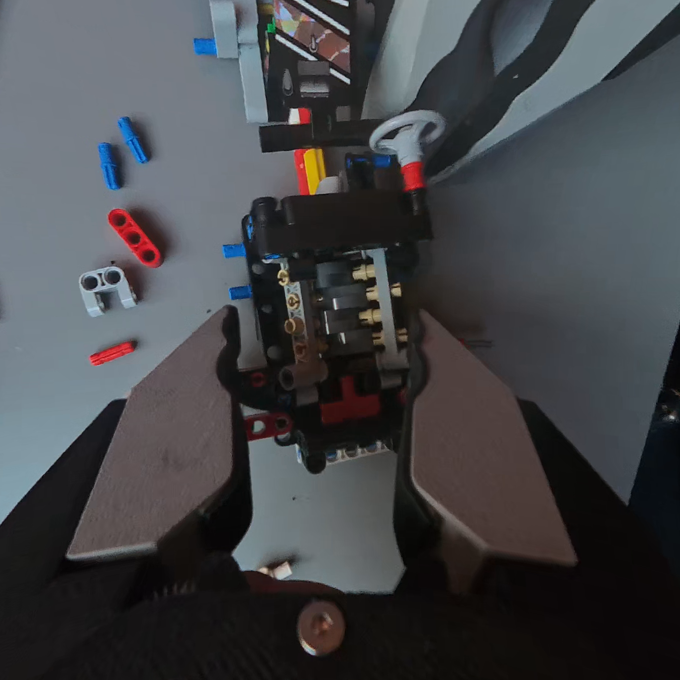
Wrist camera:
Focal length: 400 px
[request] Where along the depth axis is point (85,461), counting from the camera in cm? Roughly is fine. Digits only.
[reply] 7
[request] am i right that point (392,587) is further from camera than point (204,400)
[reply] yes
[request] How far into the scene is point (108,276), counting from the camera in cm? Roughly is fine. Digits only.
[reply] 14
[request] Which would the camera see as farther away: point (6,568) or point (173,255)?
[reply] point (173,255)
[request] Give me the depth of point (117,5). (Unit: cm) Roughly is fine. Digits only.
[reply] 15
